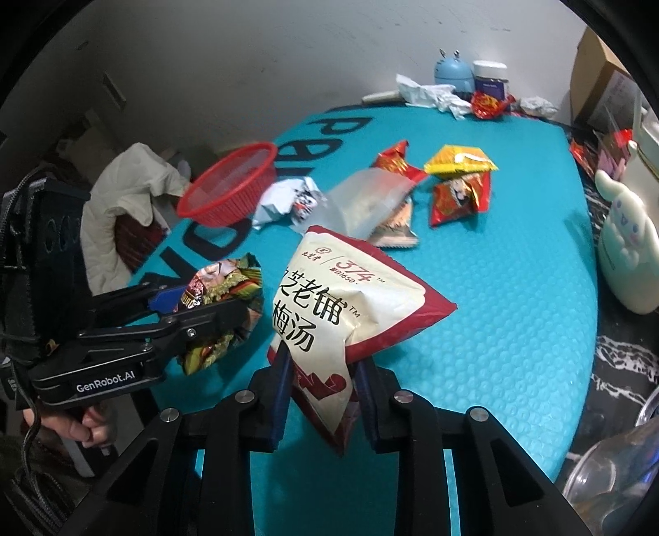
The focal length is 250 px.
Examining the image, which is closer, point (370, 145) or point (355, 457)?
point (355, 457)

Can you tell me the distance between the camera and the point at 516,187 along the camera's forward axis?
0.197 meters

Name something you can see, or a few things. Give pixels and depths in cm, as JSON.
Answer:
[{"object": "white-and-red pouch", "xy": [341, 305], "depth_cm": 9.5}]

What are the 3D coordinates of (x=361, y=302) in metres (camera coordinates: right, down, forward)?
(0.013, 0.008, 0.093)

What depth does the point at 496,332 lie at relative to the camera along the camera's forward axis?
0.138 m

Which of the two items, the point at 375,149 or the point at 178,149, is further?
the point at 178,149

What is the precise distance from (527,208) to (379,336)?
0.215m

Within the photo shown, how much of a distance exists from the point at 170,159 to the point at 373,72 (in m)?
1.406

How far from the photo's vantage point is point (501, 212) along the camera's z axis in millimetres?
190

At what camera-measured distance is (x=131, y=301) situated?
14.7 cm

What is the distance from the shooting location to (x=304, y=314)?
100 millimetres

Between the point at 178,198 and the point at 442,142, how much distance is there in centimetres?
78.4

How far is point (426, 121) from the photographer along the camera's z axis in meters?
0.341

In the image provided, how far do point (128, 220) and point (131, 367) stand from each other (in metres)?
0.866

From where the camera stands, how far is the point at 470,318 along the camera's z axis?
0.153 metres

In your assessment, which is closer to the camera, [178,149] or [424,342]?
[424,342]

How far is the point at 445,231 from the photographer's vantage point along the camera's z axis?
204mm

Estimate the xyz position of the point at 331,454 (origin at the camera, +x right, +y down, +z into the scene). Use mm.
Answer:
(4, 110, 134)
